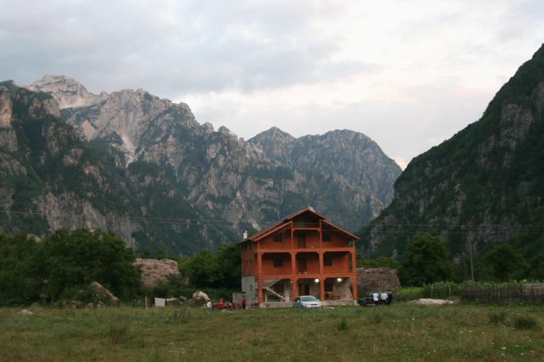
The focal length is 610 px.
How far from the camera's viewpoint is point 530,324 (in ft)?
77.8

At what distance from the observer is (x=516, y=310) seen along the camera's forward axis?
1377 inches

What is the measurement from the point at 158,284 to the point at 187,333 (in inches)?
1764

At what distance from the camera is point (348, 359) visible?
695 inches

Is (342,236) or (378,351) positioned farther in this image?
(342,236)

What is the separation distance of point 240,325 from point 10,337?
10.8 metres

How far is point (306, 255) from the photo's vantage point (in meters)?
69.0

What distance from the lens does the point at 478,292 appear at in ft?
152

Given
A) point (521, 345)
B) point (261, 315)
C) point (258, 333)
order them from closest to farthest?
point (521, 345) < point (258, 333) < point (261, 315)

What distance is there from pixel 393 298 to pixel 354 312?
74.2 feet

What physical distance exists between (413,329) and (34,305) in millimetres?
43009

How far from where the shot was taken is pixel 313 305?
5078 centimetres

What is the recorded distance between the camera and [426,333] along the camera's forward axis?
23.4 m

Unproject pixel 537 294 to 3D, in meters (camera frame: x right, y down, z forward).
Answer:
(17.55, 7.51, 40.29)

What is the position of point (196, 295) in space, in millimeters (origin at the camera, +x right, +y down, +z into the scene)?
(-7938, 12090, 64828)

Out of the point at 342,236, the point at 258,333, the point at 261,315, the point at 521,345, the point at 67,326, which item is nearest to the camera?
the point at 521,345

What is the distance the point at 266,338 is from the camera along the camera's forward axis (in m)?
24.5

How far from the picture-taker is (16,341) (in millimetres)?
26296

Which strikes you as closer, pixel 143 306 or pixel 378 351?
pixel 378 351

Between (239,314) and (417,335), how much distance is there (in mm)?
21177

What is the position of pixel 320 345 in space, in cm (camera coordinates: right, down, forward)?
(171, 578, 2159)

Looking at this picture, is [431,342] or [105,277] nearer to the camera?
[431,342]

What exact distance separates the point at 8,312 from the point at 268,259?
2772cm
